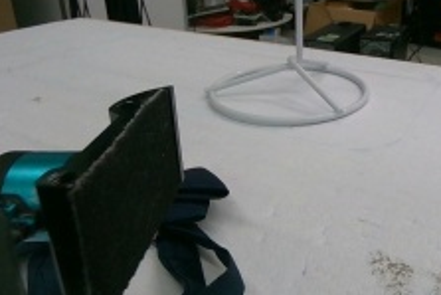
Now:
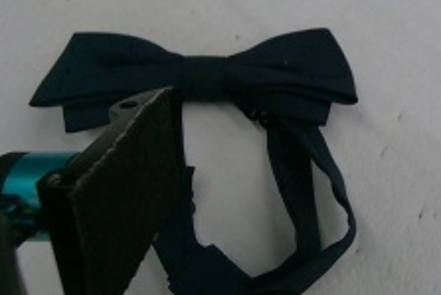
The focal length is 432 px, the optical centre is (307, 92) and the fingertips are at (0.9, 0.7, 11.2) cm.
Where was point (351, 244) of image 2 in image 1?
out of view
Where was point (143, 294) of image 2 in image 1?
out of view
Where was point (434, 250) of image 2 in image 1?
[320, 292]
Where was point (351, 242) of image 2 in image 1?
out of view
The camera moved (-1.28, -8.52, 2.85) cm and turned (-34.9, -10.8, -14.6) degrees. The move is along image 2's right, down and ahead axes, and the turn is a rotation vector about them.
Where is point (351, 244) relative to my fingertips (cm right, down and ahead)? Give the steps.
In image 1: out of view, so can't triangulate
Depth by eye ≈ 14.4 cm
Right of the camera = (x - centre x) × depth / focal length = (351 - 307) × 14.4 / 432 = 1.5 cm
Down from the camera = (y - centre y) × depth / focal length = (244 - 92) × 14.4 / 432 = 5.1 cm
From the fingertips = (right, down, depth) - fingertips = (1.5, 5.1, 14.4) - (0.9, 0.7, 11.2) = (0.6, 4.4, 3.2) cm
Would closing now pinch that exact spot? no
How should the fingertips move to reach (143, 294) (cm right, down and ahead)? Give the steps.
In image 1: out of view, so can't triangulate
Depth by eye ≈ 14.1 cm
Right of the camera = (x - centre x) × depth / focal length = (143 - 307) × 14.1 / 432 = -5.4 cm
Down from the camera = (y - centre y) × depth / focal length = (294 - 92) × 14.1 / 432 = 6.6 cm
From the fingertips = (right, down, depth) - fingertips = (-5.4, 6.6, 14.1) - (0.9, 0.7, 11.2) = (-6.3, 5.9, 2.9) cm
Would closing now pinch that exact spot? no
